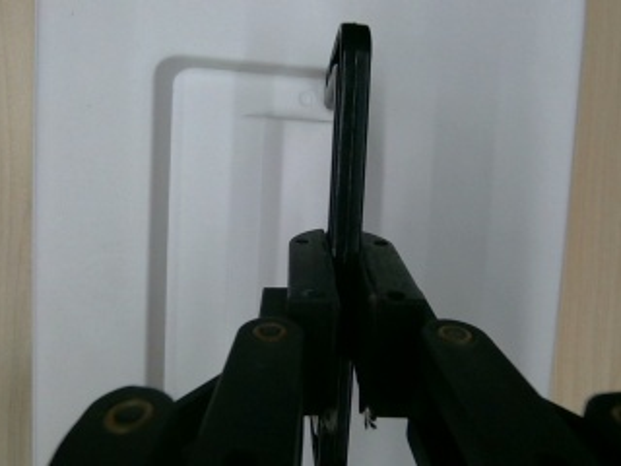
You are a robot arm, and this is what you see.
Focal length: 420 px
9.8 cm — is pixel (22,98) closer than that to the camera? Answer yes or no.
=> no
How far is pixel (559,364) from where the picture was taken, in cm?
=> 33.0 cm
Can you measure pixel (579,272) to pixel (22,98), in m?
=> 0.400 m
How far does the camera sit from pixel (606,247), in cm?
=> 32.8 cm
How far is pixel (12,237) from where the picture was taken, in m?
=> 0.248 m
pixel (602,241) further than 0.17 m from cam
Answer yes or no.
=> yes
